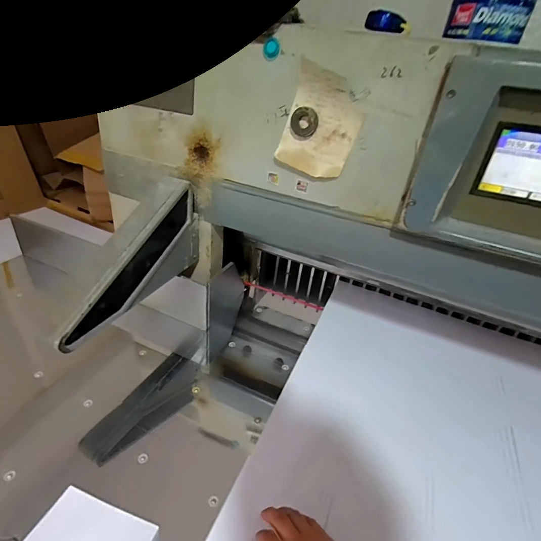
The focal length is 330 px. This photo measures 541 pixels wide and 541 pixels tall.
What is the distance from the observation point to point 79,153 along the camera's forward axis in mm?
2168

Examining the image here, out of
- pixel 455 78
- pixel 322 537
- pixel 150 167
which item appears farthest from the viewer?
pixel 150 167

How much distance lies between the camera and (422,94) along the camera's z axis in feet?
1.610

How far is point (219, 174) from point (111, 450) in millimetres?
667

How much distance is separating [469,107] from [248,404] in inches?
37.44

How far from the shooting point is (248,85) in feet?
1.928

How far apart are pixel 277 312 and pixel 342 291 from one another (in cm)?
26.7

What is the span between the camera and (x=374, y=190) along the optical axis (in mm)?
582

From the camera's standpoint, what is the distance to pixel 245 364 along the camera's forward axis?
3.644 feet

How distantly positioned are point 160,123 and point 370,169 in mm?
446

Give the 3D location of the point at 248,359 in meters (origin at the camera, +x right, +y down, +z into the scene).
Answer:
(-0.074, 0.302, 1.107)

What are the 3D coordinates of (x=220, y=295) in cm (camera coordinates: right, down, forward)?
(-15.1, 7.4, 98.2)

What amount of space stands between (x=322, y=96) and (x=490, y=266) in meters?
0.410

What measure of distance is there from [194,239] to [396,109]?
1.602 ft

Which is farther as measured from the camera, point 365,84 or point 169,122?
point 169,122

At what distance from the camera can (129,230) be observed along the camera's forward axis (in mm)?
623

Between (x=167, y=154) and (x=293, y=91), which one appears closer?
(x=293, y=91)

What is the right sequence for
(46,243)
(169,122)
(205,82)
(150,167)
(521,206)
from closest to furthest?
(521,206)
(205,82)
(169,122)
(150,167)
(46,243)

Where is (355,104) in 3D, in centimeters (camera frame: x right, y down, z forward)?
(14.0, -27.3, 53.9)

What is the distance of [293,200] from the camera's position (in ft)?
2.145

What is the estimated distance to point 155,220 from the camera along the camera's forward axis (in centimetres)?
63.6

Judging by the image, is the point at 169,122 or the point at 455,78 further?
the point at 169,122

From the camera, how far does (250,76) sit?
579mm
